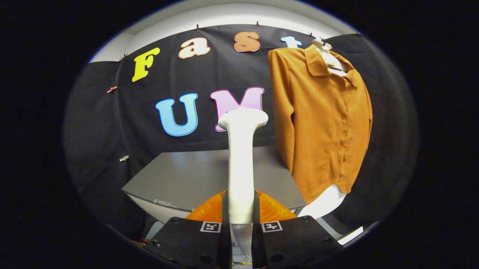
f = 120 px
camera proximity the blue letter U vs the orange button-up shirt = The orange button-up shirt.
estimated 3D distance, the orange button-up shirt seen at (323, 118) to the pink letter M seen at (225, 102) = 655 mm.
